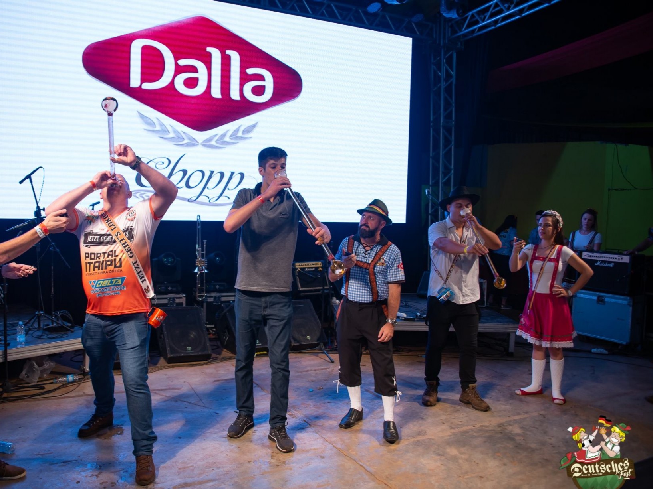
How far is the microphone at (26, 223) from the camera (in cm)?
438.7
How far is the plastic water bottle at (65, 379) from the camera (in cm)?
476.2
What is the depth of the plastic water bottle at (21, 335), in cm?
476.6
